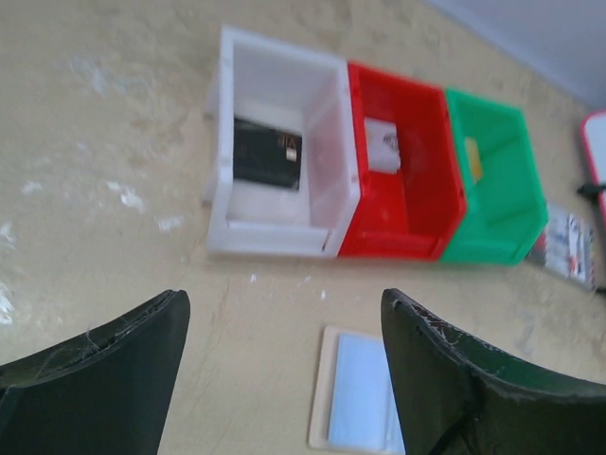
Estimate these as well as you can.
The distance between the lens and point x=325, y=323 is 15.1 inches.
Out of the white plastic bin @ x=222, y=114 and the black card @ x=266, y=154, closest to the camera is the white plastic bin.
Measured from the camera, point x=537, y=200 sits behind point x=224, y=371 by 4.7 inches.
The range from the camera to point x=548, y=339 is 19.6 inches.
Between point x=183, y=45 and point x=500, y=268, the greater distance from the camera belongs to point x=500, y=268.
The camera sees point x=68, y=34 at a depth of 14.3 inches.
